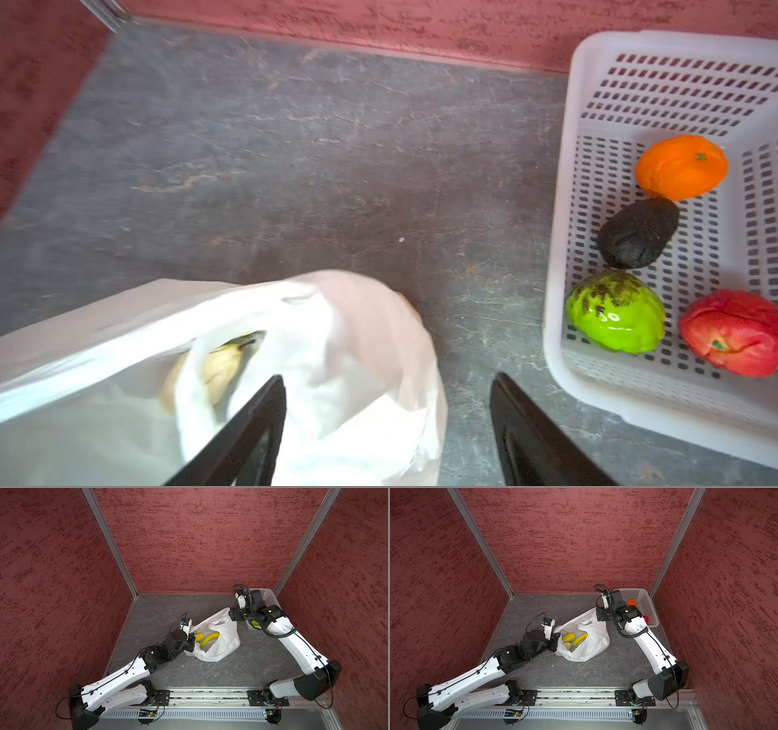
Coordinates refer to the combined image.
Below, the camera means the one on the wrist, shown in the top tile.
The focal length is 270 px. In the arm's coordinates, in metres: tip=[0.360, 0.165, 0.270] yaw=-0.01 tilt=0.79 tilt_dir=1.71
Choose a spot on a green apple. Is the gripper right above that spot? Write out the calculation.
Green apple: pixel (614, 311)
Spot straight below the gripper: (412, 346)
Offset right in the image ~ 0.192 m
Offset up in the image ~ 0.033 m
Image right, in the arm's axes = (cos(yaw), sin(yaw)) = (cos(-0.01), sin(-0.01)) = (1.000, -0.010)
Image up, in the arm's axes = (-sin(yaw), cos(yaw)) = (0.010, 1.000)
Move = offset right * image right + offset up * image up = 0.192 * (1.000, -0.010) + 0.033 * (0.010, 1.000) = (0.192, 0.031) m
Target = tip + move = (0.360, 0.165) + (0.192, 0.031) = (0.552, 0.196) m
Length of the move = sqrt(0.192**2 + 0.031**2) = 0.194 m
Lined up (within 0.02 m)? 0.194 >= 0.02, so no
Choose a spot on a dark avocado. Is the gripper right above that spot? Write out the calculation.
Dark avocado: pixel (637, 233)
Spot straight below the gripper: (412, 346)
Offset right in the image ~ 0.243 m
Offset up in the image ~ 0.108 m
Image right, in the arm's axes = (cos(yaw), sin(yaw)) = (cos(-0.01), sin(-0.01)) = (1.000, -0.010)
Image up, in the arm's axes = (-sin(yaw), cos(yaw)) = (0.010, 1.000)
Move = offset right * image right + offset up * image up = 0.243 * (1.000, -0.010) + 0.108 * (0.010, 1.000) = (0.244, 0.106) m
Target = tip + move = (0.360, 0.165) + (0.244, 0.106) = (0.604, 0.271) m
Length of the move = sqrt(0.244**2 + 0.106**2) = 0.266 m
Lined up (within 0.02 m)? 0.266 >= 0.02, so no
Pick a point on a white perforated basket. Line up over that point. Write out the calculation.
White perforated basket: pixel (560, 295)
Spot straight below the gripper: (412, 346)
Offset right in the image ~ 0.134 m
Offset up in the image ~ 0.045 m
Image right, in the arm's axes = (cos(yaw), sin(yaw)) = (cos(-0.01), sin(-0.01)) = (1.000, -0.010)
Image up, in the arm's axes = (-sin(yaw), cos(yaw)) = (0.010, 1.000)
Move = offset right * image right + offset up * image up = 0.134 * (1.000, -0.010) + 0.045 * (0.010, 1.000) = (0.134, 0.044) m
Target = tip + move = (0.360, 0.165) + (0.134, 0.044) = (0.494, 0.209) m
Length of the move = sqrt(0.134**2 + 0.044**2) = 0.141 m
Already lined up (within 0.02 m)? 0.141 >= 0.02, so no
